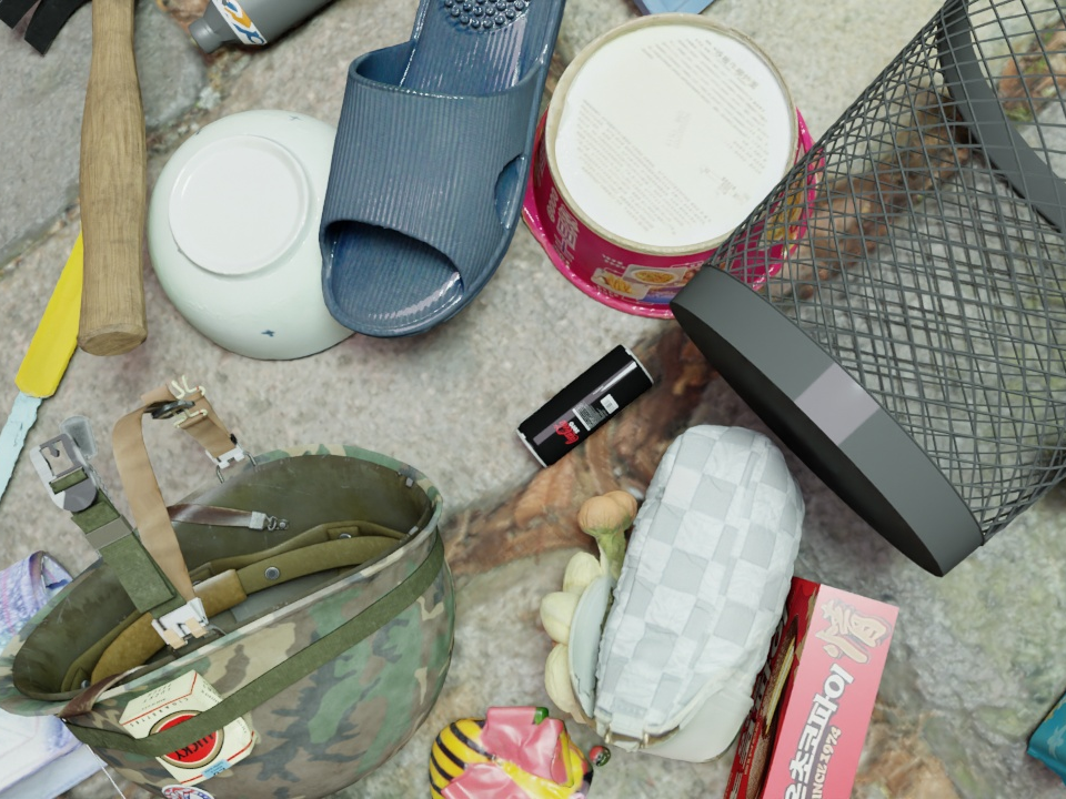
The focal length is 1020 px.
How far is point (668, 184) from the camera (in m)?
0.547
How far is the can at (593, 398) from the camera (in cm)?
59.4
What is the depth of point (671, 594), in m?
0.485
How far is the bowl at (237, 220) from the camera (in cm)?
60.2
